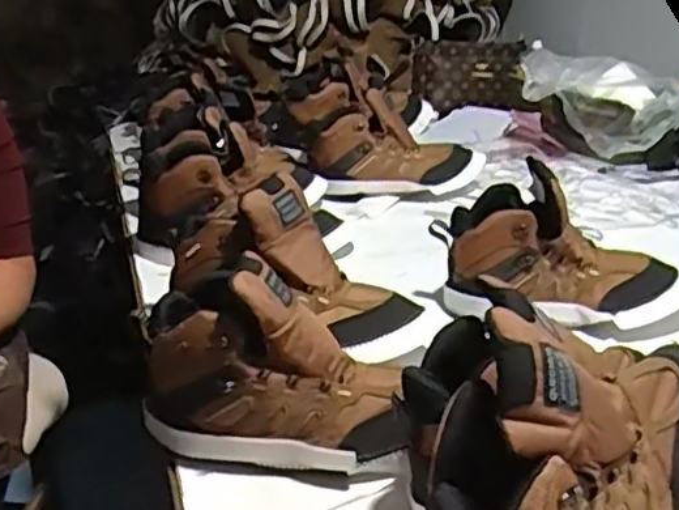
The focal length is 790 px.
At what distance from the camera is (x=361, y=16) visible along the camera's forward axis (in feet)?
6.831

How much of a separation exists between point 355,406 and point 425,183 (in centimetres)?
69.8

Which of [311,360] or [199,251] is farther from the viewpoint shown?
[199,251]

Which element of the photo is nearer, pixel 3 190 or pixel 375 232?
pixel 3 190

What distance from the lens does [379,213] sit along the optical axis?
4.147 ft

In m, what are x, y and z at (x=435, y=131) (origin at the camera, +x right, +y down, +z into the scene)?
(0.204, -0.262, 1.699)

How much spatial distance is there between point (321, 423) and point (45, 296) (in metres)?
1.771

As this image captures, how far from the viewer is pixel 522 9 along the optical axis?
8.698 feet

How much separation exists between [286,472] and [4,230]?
624 millimetres

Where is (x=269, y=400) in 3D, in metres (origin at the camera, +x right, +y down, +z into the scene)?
(-0.055, 0.115, 0.629)

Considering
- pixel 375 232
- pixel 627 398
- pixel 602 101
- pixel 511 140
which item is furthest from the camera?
pixel 511 140

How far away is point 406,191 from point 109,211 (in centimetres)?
128.0

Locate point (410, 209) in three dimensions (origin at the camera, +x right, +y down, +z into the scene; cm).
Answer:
(11.3, -7.2, 126.9)

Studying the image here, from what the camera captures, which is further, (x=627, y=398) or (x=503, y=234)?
(x=503, y=234)

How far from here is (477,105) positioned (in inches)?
69.57

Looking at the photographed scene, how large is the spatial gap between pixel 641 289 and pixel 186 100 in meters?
0.834

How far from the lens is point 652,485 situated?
0.531 meters

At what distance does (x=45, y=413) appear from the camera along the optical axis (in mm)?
1233

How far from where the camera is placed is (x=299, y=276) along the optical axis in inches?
31.47

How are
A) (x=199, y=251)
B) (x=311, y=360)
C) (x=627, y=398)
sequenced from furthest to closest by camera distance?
(x=199, y=251) > (x=311, y=360) > (x=627, y=398)

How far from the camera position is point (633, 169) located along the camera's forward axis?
1431 mm

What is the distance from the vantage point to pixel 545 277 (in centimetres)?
88.4

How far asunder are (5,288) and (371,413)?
589 millimetres
